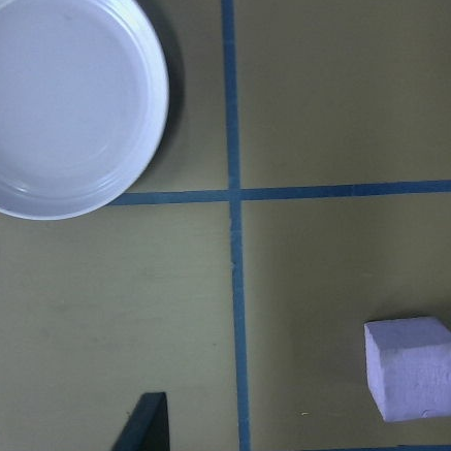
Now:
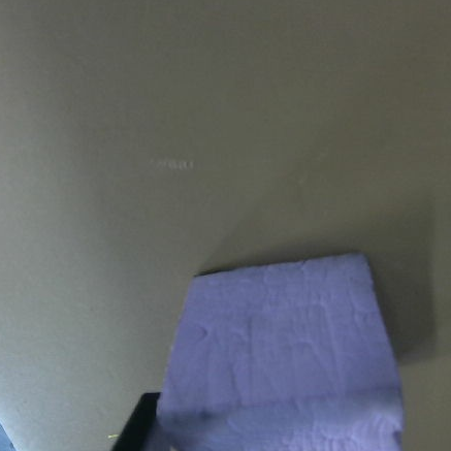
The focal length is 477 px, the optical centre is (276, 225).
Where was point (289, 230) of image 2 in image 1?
[405, 304]
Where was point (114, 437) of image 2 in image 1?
[305, 413]
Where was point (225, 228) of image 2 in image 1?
[381, 301]
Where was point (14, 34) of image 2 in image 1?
[324, 227]
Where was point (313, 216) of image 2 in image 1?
[415, 298]
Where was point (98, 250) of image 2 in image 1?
[328, 308]
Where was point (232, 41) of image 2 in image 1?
[395, 235]
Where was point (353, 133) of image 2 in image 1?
[432, 268]
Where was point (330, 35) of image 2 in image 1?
[427, 235]
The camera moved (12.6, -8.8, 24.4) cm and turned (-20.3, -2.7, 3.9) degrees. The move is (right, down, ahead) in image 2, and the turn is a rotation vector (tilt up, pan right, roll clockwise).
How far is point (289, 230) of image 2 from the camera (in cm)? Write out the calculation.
Match in image 1: (405, 304)
Lens distortion: small
With the camera's turn undone = (405, 304) rotated by (20.3, 2.7, -3.9) degrees = (430, 123)
Disparity in x = 430 - 289 = 141 px
Pixels from centre = 430 - 276 = 154 px
Depth = (focal length * move right - pixels from centre * move ahead) / disparity = (477 * 12.6 - 154 * 24.4) / 141 = (6010.2 - 3757.6) / 141 = 2252.6 / 141 = 16.0 cm
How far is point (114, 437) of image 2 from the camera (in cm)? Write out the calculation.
Match in image 1: (305, 413)
Lens distortion: small
With the camera's turn undone = (305, 413) rotated by (20.3, 2.7, -3.9) degrees = (331, 233)
Disparity in x = 331 - 114 = 217 px
Pixels from centre = 331 - 276 = 55 px
Depth = (focal length * move right - pixels from centre * move ahead) / disparity = (477 * 12.6 - 55 * 24.4) / 217 = (6010.2 - 1342) / 217 = 4668.2 / 217 = 21.5 cm
